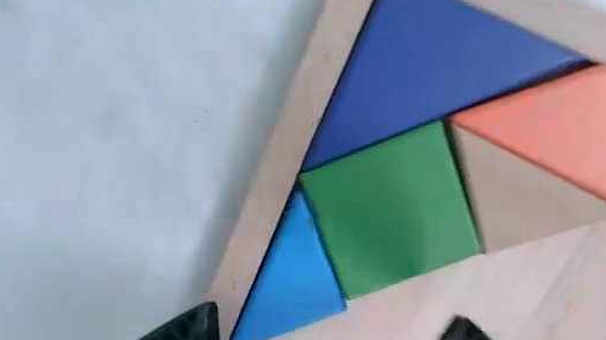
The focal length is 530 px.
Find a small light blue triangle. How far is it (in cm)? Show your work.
Location: (293, 272)
Edge pixels: (260, 269), (346, 304)
Size in pixels = √((346 − 260)² + (304 − 269)²) = 93 px
True size ≈ 2.7 cm
Depth = focal length × true size ÷ size in pixels = 530 × 2.7 ÷ 93 = 15.4 cm
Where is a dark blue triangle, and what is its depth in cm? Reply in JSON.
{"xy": [438, 63], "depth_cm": 14.0}
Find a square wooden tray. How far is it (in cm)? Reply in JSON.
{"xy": [295, 115], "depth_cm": 14.6}
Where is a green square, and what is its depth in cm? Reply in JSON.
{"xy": [391, 208], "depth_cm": 14.6}
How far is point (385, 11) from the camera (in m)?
0.138
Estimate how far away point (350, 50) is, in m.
0.141
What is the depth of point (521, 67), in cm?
13.8
